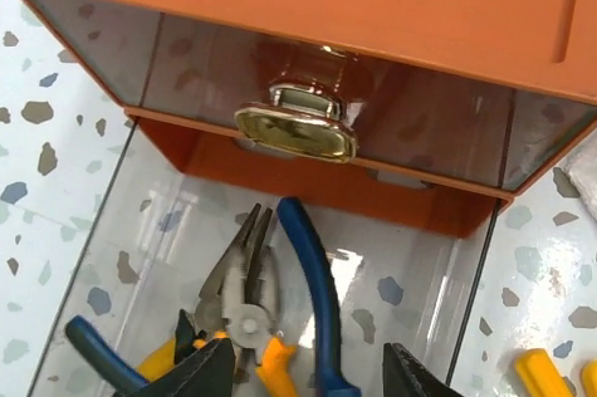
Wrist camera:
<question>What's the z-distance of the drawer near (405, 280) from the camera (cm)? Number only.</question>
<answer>26.2</answer>
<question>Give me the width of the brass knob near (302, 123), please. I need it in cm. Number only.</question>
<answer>3.5</answer>
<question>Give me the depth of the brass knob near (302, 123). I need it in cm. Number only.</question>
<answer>14.9</answer>
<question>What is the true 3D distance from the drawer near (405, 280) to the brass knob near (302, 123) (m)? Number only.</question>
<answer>0.132</answer>
